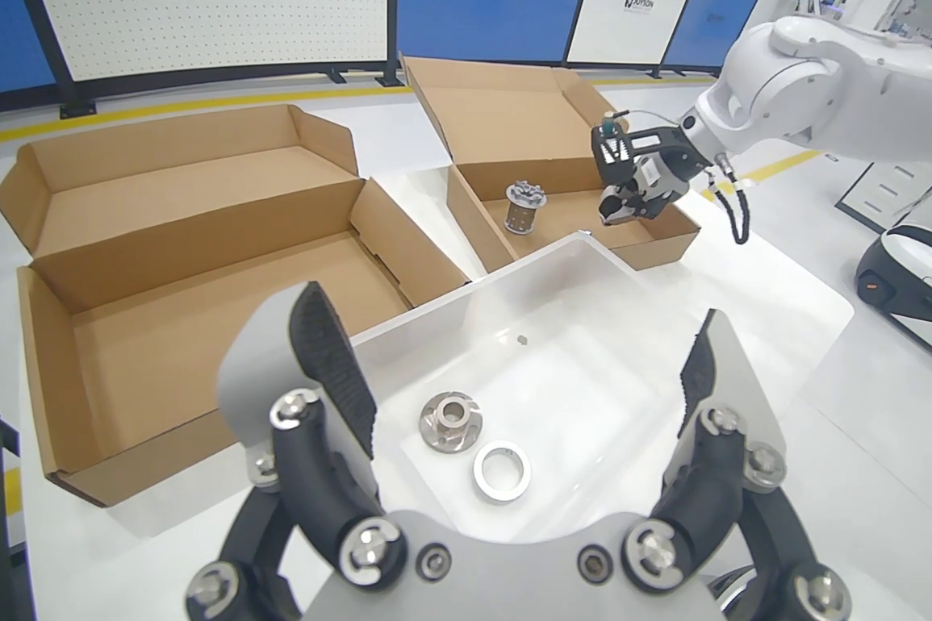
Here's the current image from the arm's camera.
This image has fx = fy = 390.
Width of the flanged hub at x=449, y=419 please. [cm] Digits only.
5.7
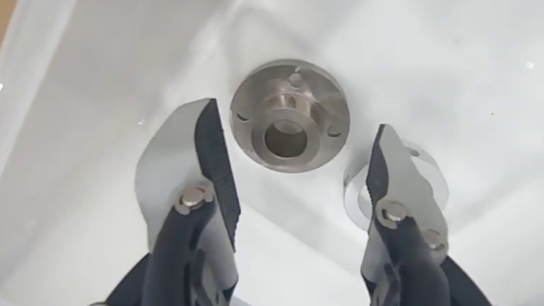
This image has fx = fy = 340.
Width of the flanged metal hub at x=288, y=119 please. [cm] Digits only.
5.5
